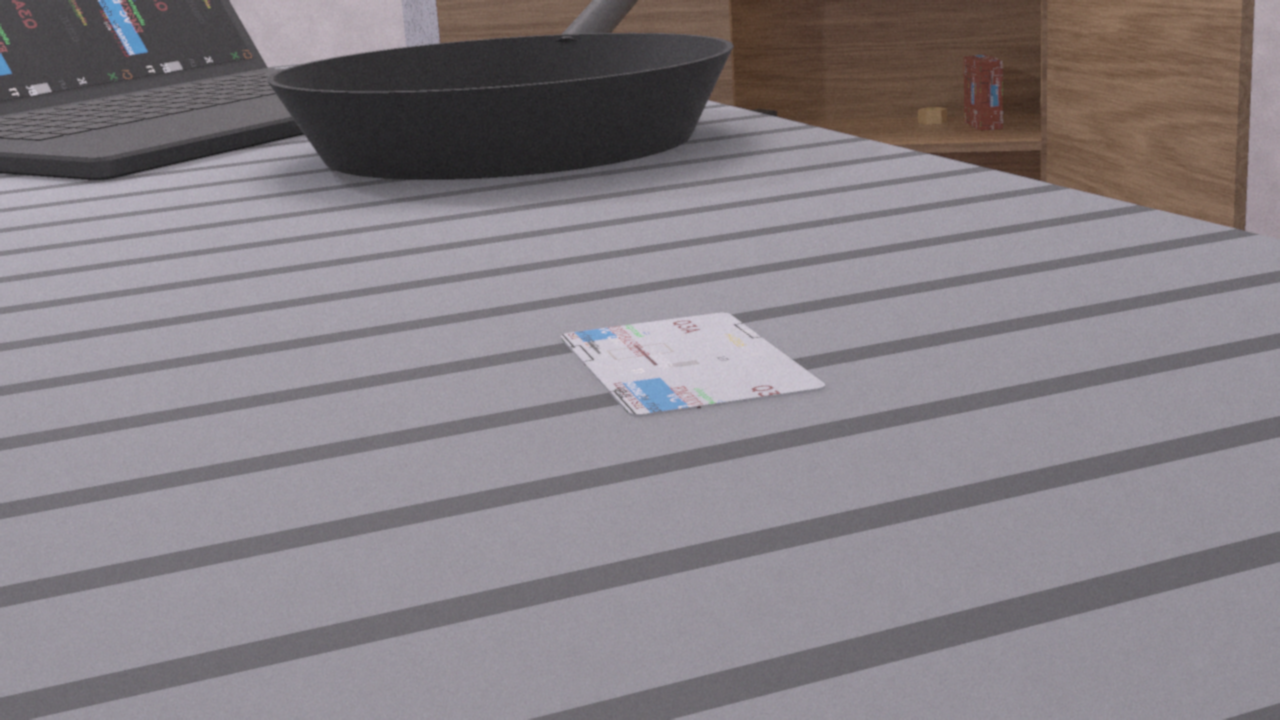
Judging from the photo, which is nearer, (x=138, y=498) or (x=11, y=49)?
(x=138, y=498)

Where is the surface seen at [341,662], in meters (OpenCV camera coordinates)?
(-0.054, 0.055, 0.303)

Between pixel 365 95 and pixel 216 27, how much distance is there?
49.3cm

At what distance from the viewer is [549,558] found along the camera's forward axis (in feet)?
1.127

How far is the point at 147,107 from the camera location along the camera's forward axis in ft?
3.369

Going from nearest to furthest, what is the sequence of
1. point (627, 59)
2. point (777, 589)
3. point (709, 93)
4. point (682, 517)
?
1. point (777, 589)
2. point (682, 517)
3. point (709, 93)
4. point (627, 59)

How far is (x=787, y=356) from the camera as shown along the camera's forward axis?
1.539 feet

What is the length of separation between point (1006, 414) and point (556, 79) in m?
0.596

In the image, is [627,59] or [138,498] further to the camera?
[627,59]

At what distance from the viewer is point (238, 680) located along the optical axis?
0.981ft

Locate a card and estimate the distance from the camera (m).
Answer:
(687, 364), 0.468 m

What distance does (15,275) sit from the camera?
642 mm

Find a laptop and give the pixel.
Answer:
(129, 87)

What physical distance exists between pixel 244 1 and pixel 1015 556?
4289 millimetres

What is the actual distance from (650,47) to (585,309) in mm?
435

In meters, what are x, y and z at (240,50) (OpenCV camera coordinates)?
(-0.291, -0.225, 1.211)

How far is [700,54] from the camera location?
901 mm

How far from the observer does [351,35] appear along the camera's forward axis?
4.318 meters

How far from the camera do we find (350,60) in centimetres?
93.2
